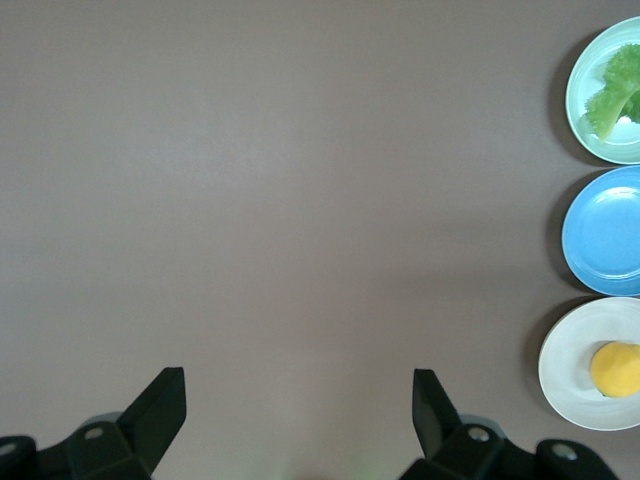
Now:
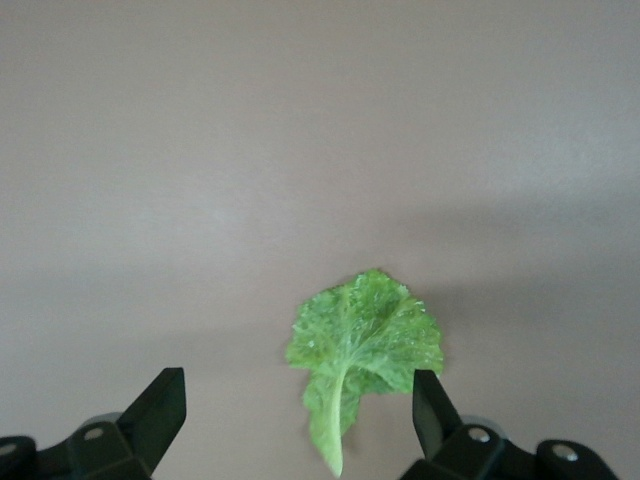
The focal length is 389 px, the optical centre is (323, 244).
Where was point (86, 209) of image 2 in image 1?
[201, 114]
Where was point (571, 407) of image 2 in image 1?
[464, 251]
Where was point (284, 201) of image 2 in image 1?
[319, 121]
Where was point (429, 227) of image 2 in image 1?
[399, 143]
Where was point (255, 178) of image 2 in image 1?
[304, 105]
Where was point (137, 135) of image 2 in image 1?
[236, 72]
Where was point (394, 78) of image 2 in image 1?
[388, 56]
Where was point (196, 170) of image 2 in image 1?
[270, 97]
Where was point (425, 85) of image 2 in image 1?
[405, 62]
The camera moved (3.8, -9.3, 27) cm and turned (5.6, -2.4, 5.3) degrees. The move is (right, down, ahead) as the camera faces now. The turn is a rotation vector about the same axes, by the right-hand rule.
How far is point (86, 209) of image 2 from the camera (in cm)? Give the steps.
In image 1: (201, 114)
Lens distortion: small
With the camera's turn undone = (201, 114) rotated by (-5.6, 2.4, -5.3) degrees = (212, 167)
Disparity in x = 212 - 86 = 126 px
Pixels from centre = 212 - 323 = -111 px
Depth = (focal length · move right - pixels from centre · move ahead) / disparity = (389 · 3.8 - (-111) · 27) / 126 = (1478.2 - (-2997)) / 126 = 4475.2 / 126 = 35.5 cm
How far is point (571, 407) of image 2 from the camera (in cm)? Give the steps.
In image 1: (464, 251)
Lens distortion: small
With the camera's turn undone = (464, 251) rotated by (-5.6, 2.4, -5.3) degrees = (485, 275)
Disparity in y = 275 - 407 = -132 px
Pixels from centre = 275 - 244 = 31 px
Depth = (focal length · move down - pixels from centre · move ahead) / disparity = (389 · (-9.3) - 31 · 27) / (-132) = (-3617.7 - 837) / (-132) = -4454.7 / (-132) = 33.7 cm
